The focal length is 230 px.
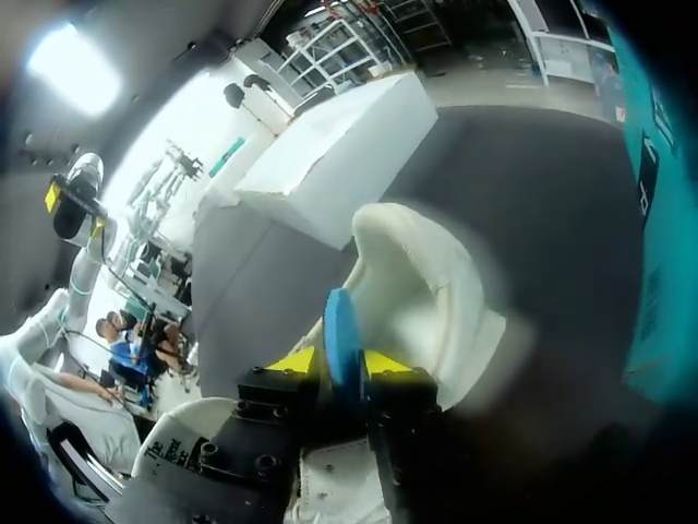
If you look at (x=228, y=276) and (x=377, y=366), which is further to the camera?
(x=228, y=276)

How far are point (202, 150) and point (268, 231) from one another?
164.63 inches

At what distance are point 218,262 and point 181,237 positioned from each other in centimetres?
393.5

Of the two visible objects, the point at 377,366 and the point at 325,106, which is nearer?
the point at 377,366

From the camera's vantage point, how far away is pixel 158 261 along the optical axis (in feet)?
10.231

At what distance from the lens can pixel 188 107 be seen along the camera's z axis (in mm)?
2798

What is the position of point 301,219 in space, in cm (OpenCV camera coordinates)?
(-4.9, -5.2, 27.2)

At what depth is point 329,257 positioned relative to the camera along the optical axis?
296 mm

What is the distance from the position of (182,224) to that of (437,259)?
452.6 cm

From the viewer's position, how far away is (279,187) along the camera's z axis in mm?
252

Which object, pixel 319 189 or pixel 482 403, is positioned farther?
pixel 319 189

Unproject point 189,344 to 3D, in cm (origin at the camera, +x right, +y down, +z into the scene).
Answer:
(-136.6, 72.4, 163.6)

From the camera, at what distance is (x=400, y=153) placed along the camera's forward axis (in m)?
0.289

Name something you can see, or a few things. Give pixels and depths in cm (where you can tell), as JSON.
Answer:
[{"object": "white shoebox", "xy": [344, 154], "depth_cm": 24.1}, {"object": "blue-edged insole", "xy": [343, 336]}]

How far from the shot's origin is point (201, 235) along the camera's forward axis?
1.124 m

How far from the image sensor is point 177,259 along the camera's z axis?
3.045 metres

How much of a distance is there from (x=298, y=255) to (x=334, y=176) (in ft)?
0.476

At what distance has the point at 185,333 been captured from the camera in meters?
1.560
